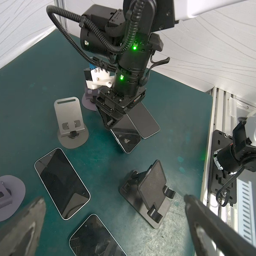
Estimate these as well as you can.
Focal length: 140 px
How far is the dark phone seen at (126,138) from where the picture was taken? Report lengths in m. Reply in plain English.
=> Along the camera's viewing axis, the dark phone seen at (126,138) is 0.416m out.
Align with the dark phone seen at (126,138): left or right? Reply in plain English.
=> Horizontally, the dark phone seen at (126,138) is offset from the gripper to the right.
